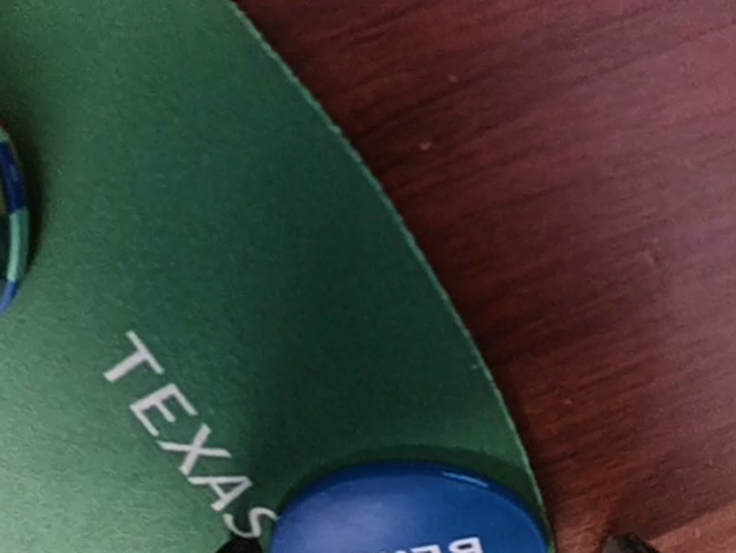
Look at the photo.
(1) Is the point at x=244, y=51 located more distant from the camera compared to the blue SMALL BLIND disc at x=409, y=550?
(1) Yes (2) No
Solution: 2
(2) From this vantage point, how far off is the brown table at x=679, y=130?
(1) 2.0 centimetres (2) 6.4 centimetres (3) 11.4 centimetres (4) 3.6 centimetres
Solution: 2
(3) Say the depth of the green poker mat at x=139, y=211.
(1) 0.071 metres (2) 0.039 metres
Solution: 1
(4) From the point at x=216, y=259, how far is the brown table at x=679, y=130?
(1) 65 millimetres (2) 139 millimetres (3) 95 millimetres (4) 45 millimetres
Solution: 1
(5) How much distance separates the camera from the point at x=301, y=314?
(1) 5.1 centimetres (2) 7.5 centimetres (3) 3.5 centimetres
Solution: 2
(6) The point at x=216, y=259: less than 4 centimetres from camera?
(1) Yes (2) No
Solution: 2
